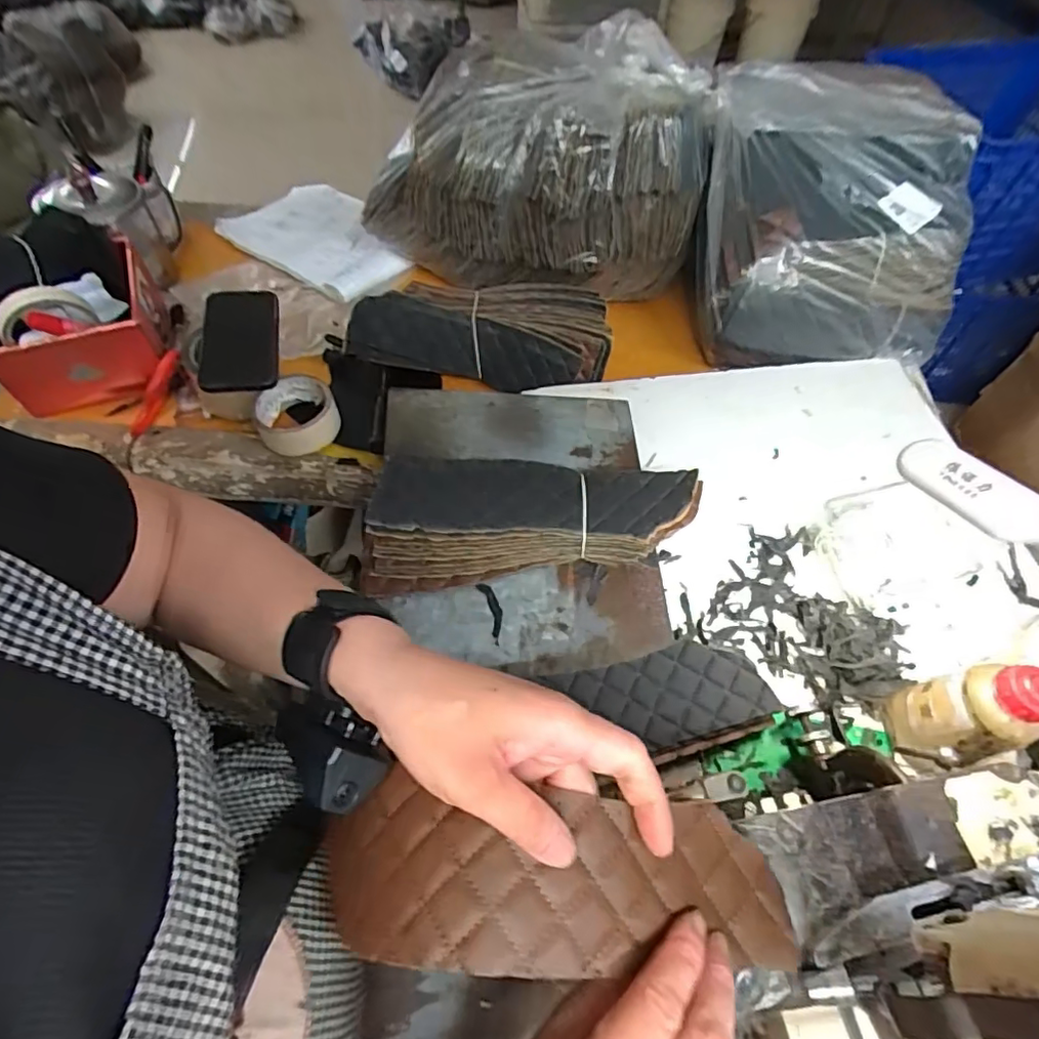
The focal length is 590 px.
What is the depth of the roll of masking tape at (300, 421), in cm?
65.6
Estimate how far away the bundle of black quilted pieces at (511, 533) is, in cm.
52.0
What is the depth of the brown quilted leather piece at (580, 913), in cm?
27.2
